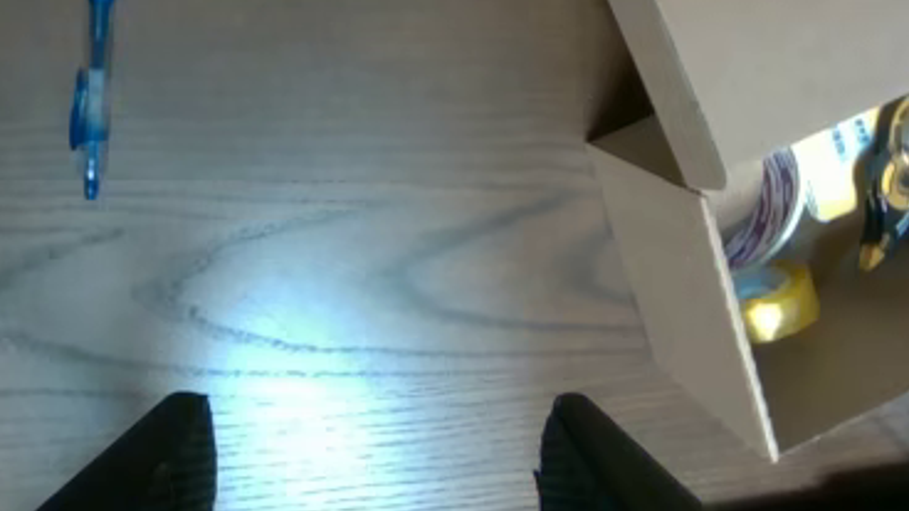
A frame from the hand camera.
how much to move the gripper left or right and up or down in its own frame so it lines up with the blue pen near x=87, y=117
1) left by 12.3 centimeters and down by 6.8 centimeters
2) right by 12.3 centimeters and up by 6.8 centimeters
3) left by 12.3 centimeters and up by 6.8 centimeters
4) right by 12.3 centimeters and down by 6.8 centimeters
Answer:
1)
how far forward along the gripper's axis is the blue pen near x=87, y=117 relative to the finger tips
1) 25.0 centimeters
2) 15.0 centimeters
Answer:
1)
